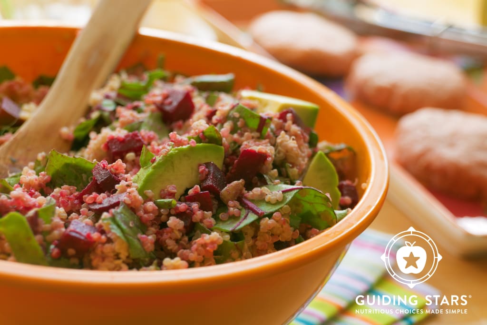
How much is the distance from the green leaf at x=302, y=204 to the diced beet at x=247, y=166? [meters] About 0.033 m
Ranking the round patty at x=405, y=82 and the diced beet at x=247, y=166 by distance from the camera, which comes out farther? The round patty
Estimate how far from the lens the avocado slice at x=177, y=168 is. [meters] About 0.388 m
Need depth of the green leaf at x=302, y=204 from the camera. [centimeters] About 39.1 cm
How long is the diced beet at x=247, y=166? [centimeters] About 2.2 cm
